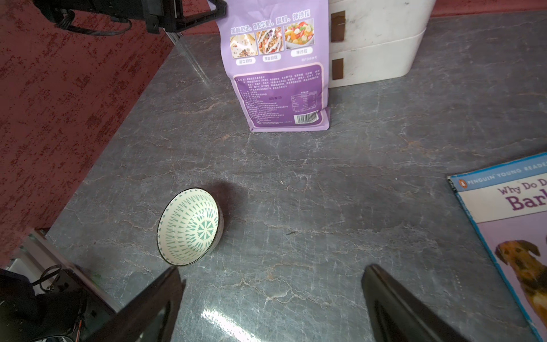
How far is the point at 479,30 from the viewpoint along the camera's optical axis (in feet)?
1.19

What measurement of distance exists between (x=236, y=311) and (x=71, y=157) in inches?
24.93

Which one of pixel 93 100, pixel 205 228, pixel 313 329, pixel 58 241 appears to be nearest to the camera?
pixel 313 329

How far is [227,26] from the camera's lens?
292 millimetres

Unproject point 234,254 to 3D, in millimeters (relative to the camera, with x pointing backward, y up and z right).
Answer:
(-330, -140, -62)

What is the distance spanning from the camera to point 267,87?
0.32 meters

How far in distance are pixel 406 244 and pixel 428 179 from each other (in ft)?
0.32

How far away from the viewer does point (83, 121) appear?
0.56 m

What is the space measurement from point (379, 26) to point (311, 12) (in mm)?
130

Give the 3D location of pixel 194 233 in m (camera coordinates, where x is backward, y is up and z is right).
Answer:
(-0.355, -0.114, -0.139)

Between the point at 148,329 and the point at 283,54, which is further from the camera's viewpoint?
the point at 283,54

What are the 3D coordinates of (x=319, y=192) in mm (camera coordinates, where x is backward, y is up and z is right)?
(-330, -41, 85)

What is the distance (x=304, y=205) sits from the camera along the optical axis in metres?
0.33

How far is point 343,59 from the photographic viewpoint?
352 mm

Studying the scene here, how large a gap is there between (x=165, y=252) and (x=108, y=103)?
0.56m

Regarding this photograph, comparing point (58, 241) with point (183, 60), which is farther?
point (183, 60)

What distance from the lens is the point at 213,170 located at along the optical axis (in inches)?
16.39

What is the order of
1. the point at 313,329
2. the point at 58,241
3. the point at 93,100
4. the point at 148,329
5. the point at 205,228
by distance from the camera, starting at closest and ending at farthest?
1. the point at 148,329
2. the point at 313,329
3. the point at 205,228
4. the point at 58,241
5. the point at 93,100

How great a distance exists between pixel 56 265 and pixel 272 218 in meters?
0.49

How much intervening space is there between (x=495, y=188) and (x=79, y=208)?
83.6 centimetres

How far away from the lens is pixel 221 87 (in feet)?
1.72

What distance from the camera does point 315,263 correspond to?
11.40 inches

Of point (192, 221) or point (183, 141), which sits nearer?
point (192, 221)
